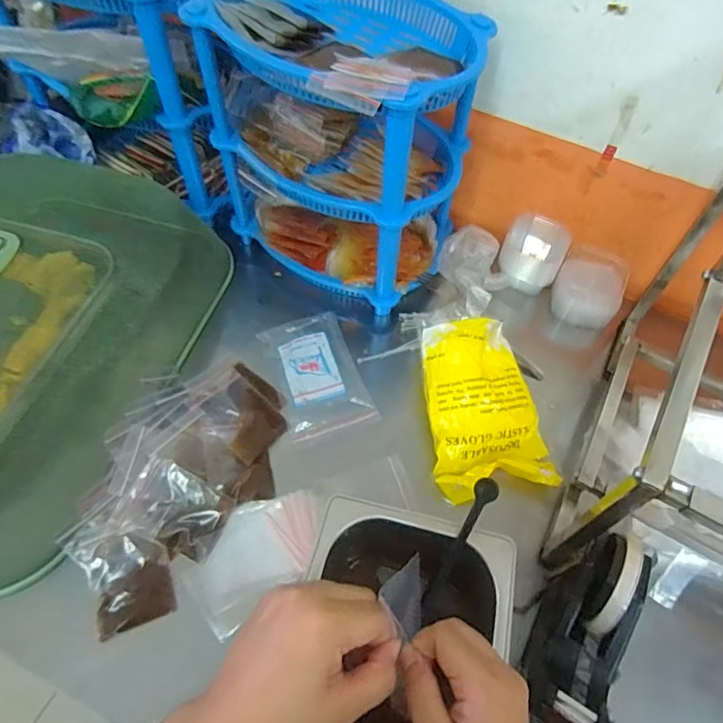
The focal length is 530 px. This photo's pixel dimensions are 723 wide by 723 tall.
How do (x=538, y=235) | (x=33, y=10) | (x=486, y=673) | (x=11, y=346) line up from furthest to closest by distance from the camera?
(x=33, y=10), (x=538, y=235), (x=11, y=346), (x=486, y=673)

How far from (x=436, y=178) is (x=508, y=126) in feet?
0.34

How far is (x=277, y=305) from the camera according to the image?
2.437 feet

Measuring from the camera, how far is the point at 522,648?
19.58 inches

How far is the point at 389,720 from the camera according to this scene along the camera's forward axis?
14.00 inches

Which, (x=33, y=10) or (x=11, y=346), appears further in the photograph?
(x=33, y=10)

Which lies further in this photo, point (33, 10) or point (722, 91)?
point (33, 10)

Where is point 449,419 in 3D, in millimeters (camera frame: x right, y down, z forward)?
(95, 59, 564)

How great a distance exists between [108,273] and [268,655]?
494mm

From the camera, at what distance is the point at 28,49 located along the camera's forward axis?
599 mm

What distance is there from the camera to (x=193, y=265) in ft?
2.10

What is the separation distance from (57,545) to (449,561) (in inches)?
13.99

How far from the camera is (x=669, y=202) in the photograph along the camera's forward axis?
1.883ft

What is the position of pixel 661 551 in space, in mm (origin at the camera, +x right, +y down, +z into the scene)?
(297, 185, 519)

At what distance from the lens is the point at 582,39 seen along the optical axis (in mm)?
486

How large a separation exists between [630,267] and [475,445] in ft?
1.09

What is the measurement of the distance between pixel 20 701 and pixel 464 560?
1156 mm

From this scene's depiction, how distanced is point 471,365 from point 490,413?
0.06 meters

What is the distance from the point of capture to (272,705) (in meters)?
0.29

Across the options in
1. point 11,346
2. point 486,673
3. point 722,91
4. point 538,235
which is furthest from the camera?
point 538,235

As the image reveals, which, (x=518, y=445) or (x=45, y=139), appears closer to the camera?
(x=518, y=445)

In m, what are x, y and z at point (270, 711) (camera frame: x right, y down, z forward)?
(-0.043, 0.171, 0.286)

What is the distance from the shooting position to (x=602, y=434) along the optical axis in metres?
0.55
